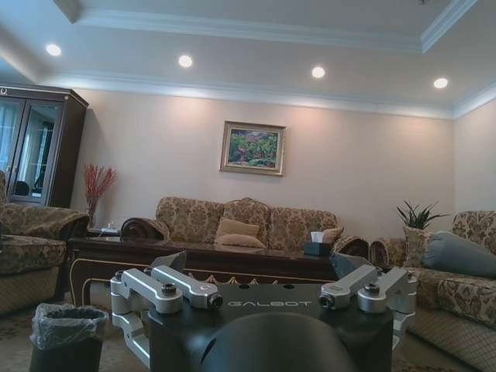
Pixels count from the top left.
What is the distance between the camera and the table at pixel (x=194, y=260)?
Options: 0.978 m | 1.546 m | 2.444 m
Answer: 1.546 m
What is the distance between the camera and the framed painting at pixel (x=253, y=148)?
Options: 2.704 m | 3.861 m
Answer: 3.861 m
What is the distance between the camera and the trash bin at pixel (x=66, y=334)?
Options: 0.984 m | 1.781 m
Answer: 0.984 m
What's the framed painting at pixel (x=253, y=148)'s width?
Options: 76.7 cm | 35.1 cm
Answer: 76.7 cm
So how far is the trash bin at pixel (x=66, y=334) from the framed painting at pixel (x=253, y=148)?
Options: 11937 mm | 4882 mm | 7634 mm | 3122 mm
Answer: 3122 mm
